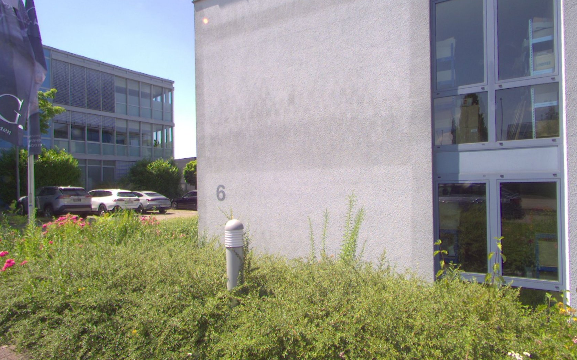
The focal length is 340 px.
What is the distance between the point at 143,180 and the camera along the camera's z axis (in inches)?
1086

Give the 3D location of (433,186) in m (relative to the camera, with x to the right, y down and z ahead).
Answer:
(2.64, 0.11, 6.17)

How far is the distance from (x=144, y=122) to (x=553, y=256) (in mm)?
32282

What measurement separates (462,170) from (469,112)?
3.77ft

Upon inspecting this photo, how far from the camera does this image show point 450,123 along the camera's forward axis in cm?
659

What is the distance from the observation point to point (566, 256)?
17.5 feet

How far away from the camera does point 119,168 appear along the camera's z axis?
29.5 m

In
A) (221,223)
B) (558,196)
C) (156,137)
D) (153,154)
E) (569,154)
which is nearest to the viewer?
(569,154)

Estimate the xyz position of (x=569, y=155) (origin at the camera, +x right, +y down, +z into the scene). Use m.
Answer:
(4.31, -0.36, 5.23)

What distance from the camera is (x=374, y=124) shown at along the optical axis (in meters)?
6.64

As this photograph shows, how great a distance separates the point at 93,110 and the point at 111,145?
3.13 meters

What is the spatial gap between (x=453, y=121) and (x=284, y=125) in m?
3.46

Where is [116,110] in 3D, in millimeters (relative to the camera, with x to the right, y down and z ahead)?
(-15078, -5888, 29455)

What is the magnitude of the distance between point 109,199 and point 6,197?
7.27 m

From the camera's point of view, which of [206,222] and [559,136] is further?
[206,222]

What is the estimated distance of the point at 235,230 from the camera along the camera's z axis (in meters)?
8.30

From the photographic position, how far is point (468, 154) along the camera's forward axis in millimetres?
5998

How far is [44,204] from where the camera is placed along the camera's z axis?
16735 millimetres

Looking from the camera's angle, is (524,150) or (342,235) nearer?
(524,150)

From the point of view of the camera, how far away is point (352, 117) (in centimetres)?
684

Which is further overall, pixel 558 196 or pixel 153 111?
pixel 153 111

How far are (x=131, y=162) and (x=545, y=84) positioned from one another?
31.0 meters

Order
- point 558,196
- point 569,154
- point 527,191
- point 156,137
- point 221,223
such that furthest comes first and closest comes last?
point 156,137 > point 527,191 > point 221,223 > point 558,196 > point 569,154
